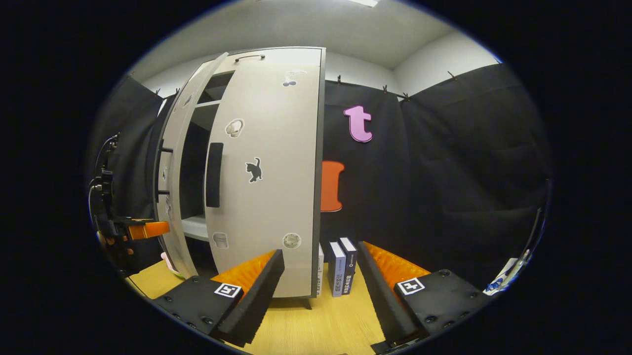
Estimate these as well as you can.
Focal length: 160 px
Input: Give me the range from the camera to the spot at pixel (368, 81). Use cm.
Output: 102.0 cm
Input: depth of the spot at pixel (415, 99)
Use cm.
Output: 86.2 cm
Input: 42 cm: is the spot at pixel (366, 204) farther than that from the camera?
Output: yes
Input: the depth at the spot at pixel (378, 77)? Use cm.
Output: 103.7 cm
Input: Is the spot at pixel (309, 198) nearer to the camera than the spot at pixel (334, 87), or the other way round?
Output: the spot at pixel (309, 198)
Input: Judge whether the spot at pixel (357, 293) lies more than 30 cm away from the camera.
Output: yes
